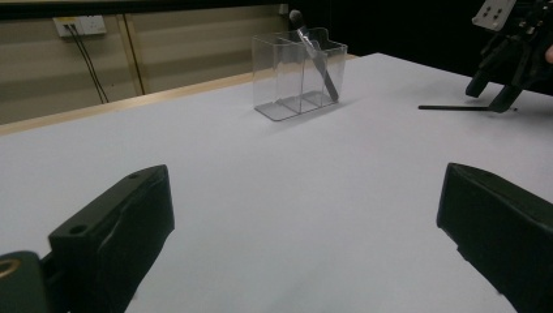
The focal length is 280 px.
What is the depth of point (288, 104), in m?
0.380
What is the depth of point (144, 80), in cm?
141.2
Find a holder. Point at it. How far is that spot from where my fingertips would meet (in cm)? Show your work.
Where the fingertips would meet: at (301, 175), depth ≈ 11.4 cm
Holder: at (298, 67), depth ≈ 35.8 cm
Forward = object depth - fingertip depth = 35.8 - 11.4 = 24.4 cm
Right of the fingertips ≈ 1.7 cm
Down from the fingertips ≈ -12.1 cm
Distance = sqrt(forward^2 + right^2 + down^2) = sqrt(24.4^2 + 1.7^2 + (-12.1)^2) = 27.3 cm
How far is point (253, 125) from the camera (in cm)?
37.4
